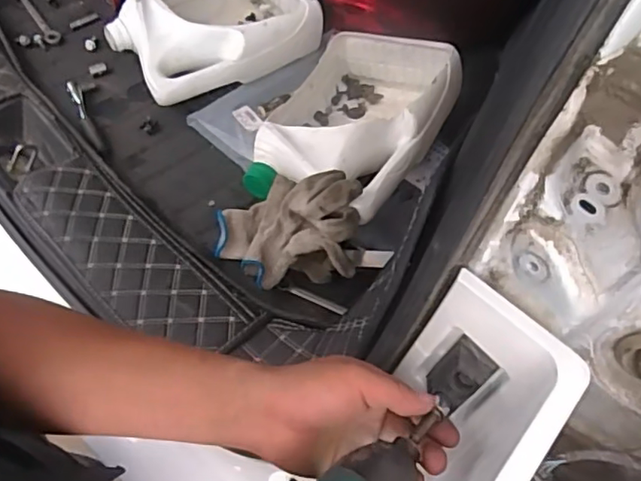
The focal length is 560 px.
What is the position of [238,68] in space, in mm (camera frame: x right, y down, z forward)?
(-126, -262, 846)

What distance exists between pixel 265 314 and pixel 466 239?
352mm

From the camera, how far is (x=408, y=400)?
1.211ft

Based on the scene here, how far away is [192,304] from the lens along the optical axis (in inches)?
25.54

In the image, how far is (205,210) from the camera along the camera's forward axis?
0.771m

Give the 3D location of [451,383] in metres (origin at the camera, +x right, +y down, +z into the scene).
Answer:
(0.087, 0.095, 0.379)

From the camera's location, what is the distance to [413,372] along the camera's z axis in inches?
16.57

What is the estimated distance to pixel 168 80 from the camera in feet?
2.670

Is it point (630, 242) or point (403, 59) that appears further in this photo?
point (403, 59)

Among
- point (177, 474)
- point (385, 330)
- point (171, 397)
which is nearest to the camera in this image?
point (171, 397)

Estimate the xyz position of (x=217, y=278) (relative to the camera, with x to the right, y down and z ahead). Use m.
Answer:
(-0.126, 0.046, 0.675)

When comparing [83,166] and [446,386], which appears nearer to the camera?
[446,386]

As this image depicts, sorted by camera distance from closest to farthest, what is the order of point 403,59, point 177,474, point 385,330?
point 385,330 → point 177,474 → point 403,59

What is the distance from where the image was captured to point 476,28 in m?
0.876

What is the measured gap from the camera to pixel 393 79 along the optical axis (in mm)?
877

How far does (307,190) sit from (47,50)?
557mm

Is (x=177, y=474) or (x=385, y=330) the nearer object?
(x=385, y=330)

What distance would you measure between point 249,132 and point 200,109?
0.085 metres

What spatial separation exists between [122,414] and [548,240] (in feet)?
0.922

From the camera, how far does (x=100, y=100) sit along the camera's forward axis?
0.857 meters

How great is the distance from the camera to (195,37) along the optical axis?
0.841 m

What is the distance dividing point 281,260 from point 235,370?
1.045ft

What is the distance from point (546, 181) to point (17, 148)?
2.368 ft
